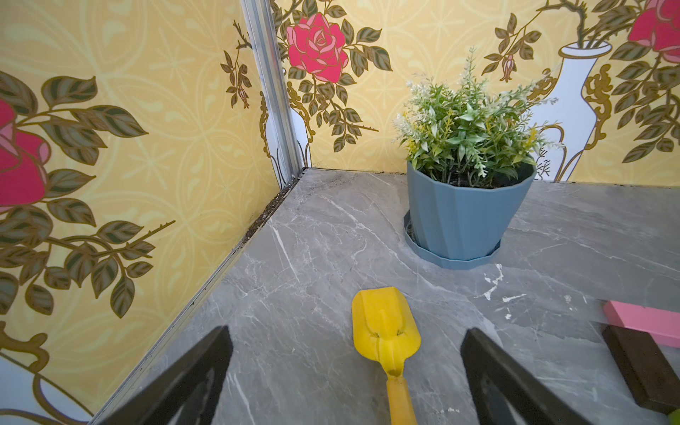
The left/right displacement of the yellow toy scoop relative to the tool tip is 4.3 cm to the right.
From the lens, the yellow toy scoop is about 23.1 cm away.
